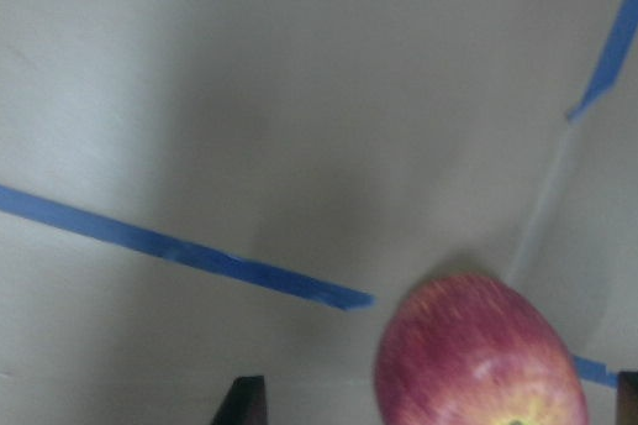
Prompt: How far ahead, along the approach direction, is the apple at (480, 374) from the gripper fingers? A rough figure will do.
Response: 3 centimetres.

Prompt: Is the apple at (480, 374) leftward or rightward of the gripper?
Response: Right.

